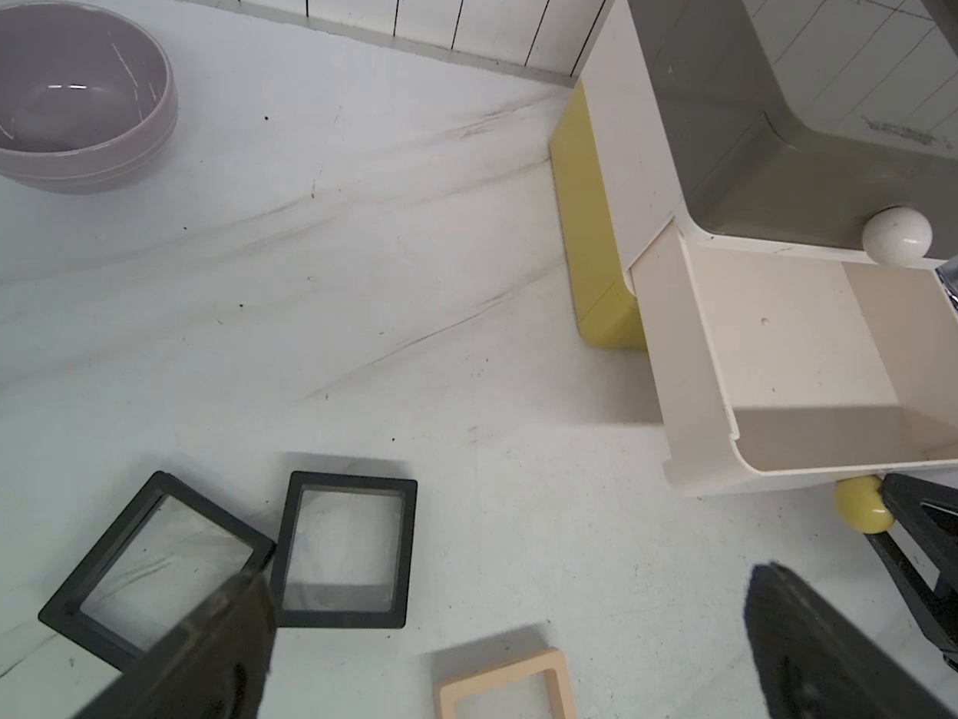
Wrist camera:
Question: How far is the yellow knob from the end effector fingertips?
Answer: Around 271 millimetres

